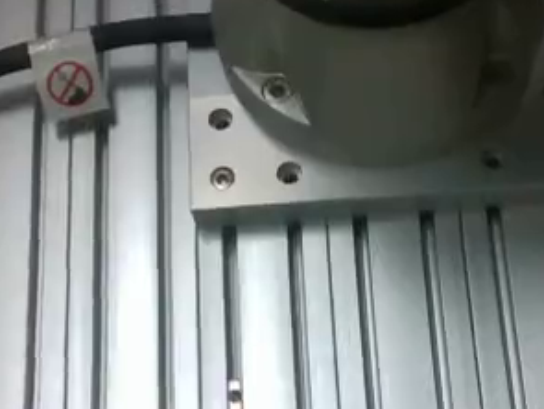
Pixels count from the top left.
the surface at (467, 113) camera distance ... 47.7 centimeters
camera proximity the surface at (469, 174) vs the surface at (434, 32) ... the surface at (434, 32)
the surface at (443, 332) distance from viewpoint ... 48.6 centimeters
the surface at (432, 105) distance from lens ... 45.8 centimeters
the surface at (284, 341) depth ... 48.9 centimeters
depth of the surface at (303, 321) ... 49.5 centimeters
